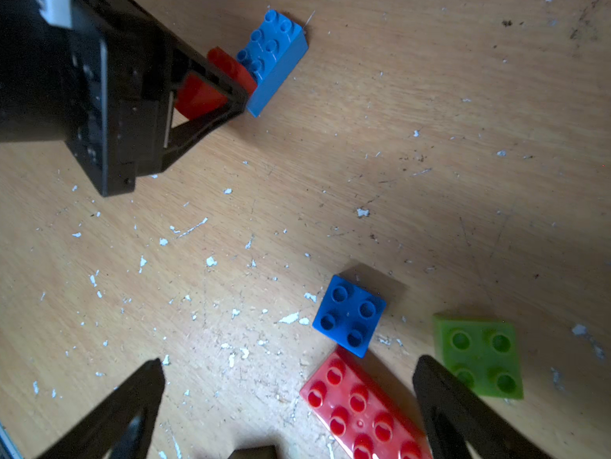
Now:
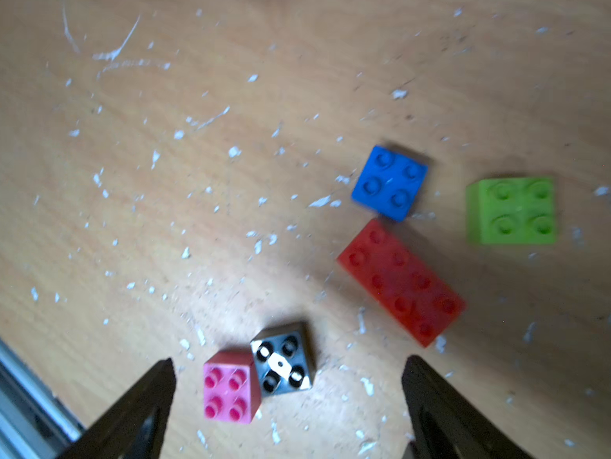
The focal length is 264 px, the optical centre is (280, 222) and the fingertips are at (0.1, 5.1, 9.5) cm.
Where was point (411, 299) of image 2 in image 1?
[371, 445]
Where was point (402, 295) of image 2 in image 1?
[362, 441]
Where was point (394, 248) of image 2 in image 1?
[353, 387]
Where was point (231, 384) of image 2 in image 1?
out of view
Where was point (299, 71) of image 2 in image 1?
[269, 186]
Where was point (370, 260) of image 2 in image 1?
[329, 400]
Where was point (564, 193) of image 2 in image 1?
[536, 330]
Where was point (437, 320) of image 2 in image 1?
out of view
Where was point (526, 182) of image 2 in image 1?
[485, 331]
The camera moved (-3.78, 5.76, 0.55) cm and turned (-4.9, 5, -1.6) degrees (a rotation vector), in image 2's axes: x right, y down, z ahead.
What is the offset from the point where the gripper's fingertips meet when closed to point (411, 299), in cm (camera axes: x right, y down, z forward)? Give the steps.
In image 1: (371, 445)
Lens distortion: small
With the camera's turn undone = (371, 445) rotated by (4.9, -5, 1.6) degrees = (336, 406)
Disparity in y = 406 - 299 = 107 px
Pixels from centre = 406 - 222 = 184 px
Depth = (focal length × move down - pixels from centre × move ahead) / disparity = (264 × 5.76 - 184 × 0.55) / 107 = (1520.64 - 101.2) / 107 = 1419.44 / 107 = 13.3 cm
Right of the camera ≈ 6.6 cm
Down from the camera ≈ 3.6 cm
Offset = (right, down, depth) - fingertips = (6.6, 3.6, 13.3) - (0.1, 5.1, 9.5) = (6.5, -1.5, 3.8) cm
Would the fingertips close on that exact spot? no
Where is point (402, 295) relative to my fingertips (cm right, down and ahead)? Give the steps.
In image 1: (362, 441)
Lens distortion: small, but non-square pixels can throw off triangulation
Depth by eye ≈ 14.0 cm
Right of the camera ≈ 6.5 cm
Down from the camera ≈ 3.6 cm
Offset = (right, down, depth) - fingertips = (6.5, 3.6, 14.0) - (0.1, 5.1, 9.5) = (6.4, -1.5, 4.5) cm
Would the fingertips close on that exact spot? no
